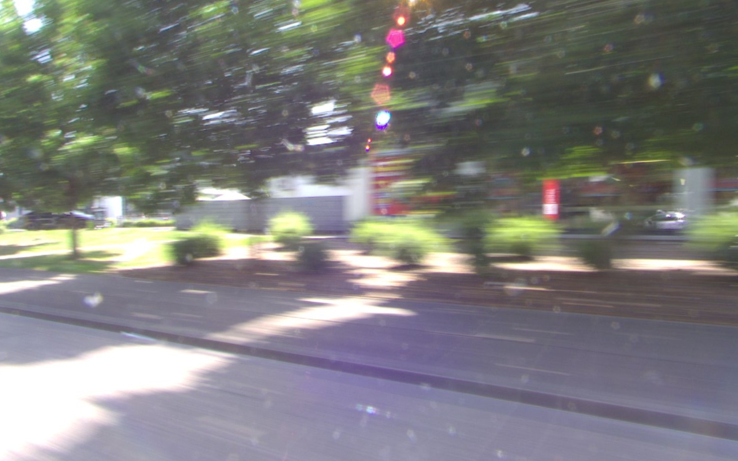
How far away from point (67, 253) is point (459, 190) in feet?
48.9

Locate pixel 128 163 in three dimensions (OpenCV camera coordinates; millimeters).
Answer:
(-7527, -2003, 14984)

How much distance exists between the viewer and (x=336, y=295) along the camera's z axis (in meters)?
8.81

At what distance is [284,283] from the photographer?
9.96 meters

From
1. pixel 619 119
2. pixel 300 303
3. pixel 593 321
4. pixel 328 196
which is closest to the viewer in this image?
pixel 619 119

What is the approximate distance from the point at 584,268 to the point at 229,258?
376 inches

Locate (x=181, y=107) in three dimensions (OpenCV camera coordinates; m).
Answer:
(-3.62, -2.28, 9.26)

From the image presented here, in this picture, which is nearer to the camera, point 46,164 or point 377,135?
point 377,135

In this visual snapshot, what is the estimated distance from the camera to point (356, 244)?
16486 mm

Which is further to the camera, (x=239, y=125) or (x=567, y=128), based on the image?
(x=239, y=125)

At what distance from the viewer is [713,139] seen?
696 cm

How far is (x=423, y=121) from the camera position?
6.80 m

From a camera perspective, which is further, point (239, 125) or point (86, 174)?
point (86, 174)

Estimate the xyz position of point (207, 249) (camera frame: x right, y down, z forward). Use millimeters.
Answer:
(-5084, 562, 15194)

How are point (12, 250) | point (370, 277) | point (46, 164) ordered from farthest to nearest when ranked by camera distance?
point (12, 250) > point (46, 164) > point (370, 277)

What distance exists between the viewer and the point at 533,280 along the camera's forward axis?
9314 millimetres

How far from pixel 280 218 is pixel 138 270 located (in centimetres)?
708

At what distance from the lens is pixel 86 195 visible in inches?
564

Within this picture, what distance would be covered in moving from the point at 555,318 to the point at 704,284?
373 cm

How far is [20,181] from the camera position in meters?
14.3

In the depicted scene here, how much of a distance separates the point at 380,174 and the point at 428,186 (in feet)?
32.9

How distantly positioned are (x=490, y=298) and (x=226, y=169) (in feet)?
24.4

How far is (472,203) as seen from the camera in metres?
10.3
